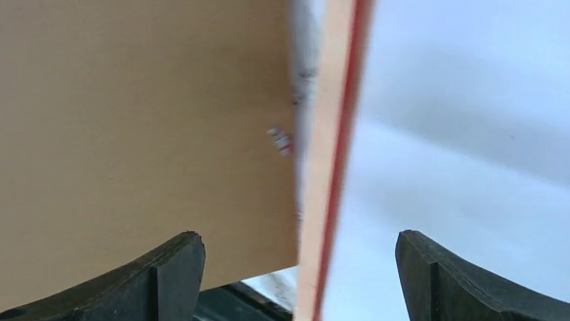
Input: Looking at this frame, how far are the fingertips from the brown backing board at pixel x=144, y=75?
Output: 11.7 cm.
